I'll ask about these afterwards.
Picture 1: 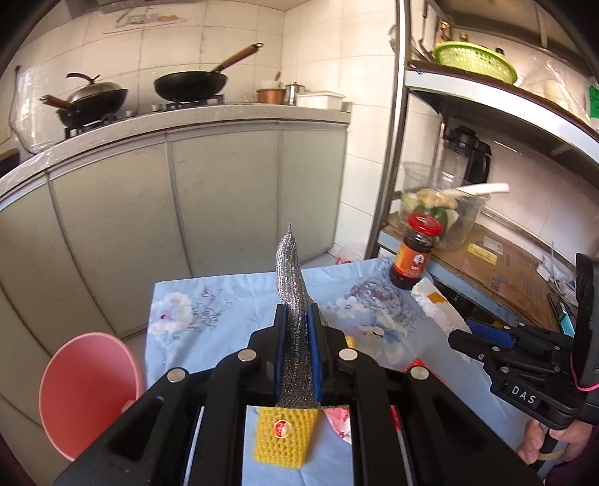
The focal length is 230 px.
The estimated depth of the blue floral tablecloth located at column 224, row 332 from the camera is 12.2 in.
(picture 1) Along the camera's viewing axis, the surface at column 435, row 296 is 7.5 in out.
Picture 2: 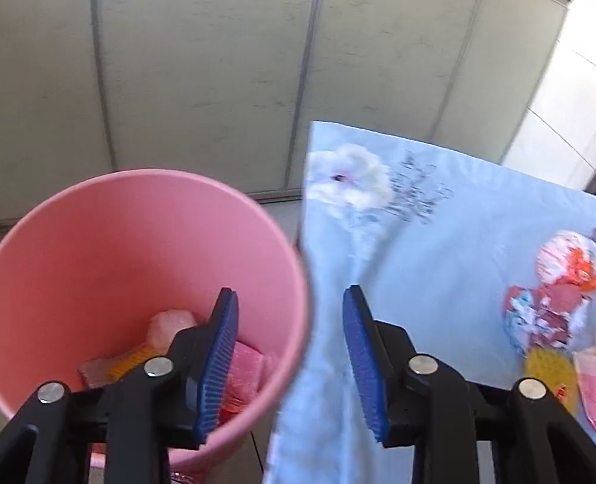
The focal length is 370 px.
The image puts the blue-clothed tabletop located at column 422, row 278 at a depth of 10.4 in.
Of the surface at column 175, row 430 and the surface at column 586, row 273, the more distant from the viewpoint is the surface at column 586, row 273.
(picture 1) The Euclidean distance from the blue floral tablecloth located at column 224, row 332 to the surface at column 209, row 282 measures 4.1 in.
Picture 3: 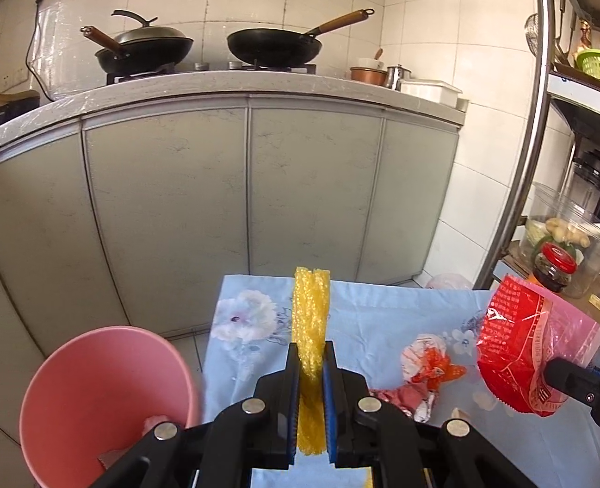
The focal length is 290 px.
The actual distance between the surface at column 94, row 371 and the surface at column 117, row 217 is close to 16.9 in.
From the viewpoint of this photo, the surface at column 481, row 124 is 31.9 in away.
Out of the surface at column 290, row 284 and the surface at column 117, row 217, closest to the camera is the surface at column 290, row 284.
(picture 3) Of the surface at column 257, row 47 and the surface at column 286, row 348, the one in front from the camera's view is the surface at column 286, row 348.
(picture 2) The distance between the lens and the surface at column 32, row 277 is 9.3 in.
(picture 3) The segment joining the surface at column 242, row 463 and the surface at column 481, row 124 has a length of 44.0 in.
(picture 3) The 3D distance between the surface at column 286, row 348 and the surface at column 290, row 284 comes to 4.0 in.
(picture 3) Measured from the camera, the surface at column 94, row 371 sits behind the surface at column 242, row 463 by 8.9 in.
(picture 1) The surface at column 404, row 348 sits 11.8 in from the camera.
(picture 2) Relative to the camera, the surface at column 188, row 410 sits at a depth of 2.8 in.
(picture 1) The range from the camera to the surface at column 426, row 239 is 13.3 in.
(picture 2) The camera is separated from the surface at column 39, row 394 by 2.5 in.
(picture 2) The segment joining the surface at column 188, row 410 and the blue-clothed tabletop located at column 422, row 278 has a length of 8.9 in.
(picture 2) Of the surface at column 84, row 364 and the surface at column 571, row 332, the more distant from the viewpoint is the surface at column 84, row 364.
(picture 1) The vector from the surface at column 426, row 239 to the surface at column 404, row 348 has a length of 7.0 in.
